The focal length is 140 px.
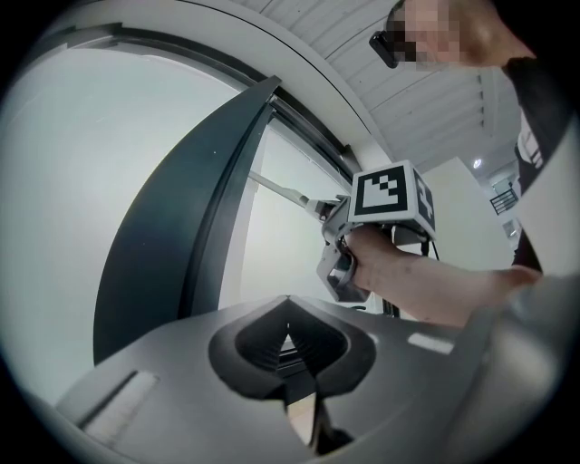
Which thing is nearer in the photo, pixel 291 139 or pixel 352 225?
pixel 352 225

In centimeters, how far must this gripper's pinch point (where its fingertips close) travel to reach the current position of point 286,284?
20.5

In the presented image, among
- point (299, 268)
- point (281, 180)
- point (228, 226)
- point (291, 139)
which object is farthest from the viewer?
point (291, 139)

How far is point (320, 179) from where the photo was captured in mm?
634

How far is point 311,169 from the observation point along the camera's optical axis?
611 mm

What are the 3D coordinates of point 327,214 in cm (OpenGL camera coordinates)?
(5.3, 2.6, -19.0)

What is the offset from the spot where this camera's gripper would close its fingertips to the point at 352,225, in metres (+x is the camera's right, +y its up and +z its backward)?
(0.054, 0.061, -0.021)

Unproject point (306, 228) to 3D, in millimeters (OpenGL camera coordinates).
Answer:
(52, 12, -424)

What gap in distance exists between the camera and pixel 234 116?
0.700 feet

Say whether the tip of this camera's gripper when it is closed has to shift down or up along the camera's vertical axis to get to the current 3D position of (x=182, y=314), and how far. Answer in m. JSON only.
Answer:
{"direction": "down", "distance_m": 0.027}

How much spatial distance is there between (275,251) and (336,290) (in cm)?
18.6

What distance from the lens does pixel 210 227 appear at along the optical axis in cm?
15.6

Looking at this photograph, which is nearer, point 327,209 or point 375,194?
point 375,194

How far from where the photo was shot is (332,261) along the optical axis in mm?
161

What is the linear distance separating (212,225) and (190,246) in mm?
51

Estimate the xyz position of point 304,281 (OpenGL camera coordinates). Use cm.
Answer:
(3.6, -12.6, -34.0)

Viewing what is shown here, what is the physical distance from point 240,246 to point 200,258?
0.409ft

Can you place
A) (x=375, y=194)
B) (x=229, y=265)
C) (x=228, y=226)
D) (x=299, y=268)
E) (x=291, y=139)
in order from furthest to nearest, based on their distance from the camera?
(x=291, y=139), (x=299, y=268), (x=229, y=265), (x=228, y=226), (x=375, y=194)

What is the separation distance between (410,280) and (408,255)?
0.027 meters

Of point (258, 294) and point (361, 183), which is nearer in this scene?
point (361, 183)

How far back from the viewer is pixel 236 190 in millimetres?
200

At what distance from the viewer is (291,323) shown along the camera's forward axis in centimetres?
9.6

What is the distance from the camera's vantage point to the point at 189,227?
0.381 feet

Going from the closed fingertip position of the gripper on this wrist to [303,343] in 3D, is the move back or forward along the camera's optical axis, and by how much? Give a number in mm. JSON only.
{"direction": "back", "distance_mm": 25}

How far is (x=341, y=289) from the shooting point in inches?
6.08

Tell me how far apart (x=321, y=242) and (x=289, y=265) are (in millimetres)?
170

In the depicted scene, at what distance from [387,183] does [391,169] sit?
0.017m
